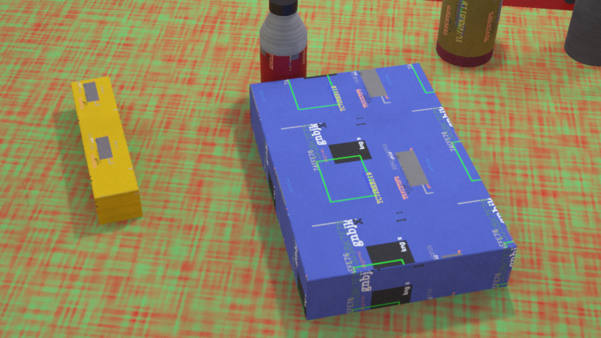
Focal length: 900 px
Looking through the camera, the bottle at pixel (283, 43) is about 94.8 cm away.
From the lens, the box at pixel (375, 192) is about 84.7 cm away.
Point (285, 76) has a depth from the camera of 97.6 cm.
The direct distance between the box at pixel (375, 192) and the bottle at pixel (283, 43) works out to 20.4 cm.
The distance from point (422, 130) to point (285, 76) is 16.5 cm.
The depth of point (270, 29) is 94.7 cm.
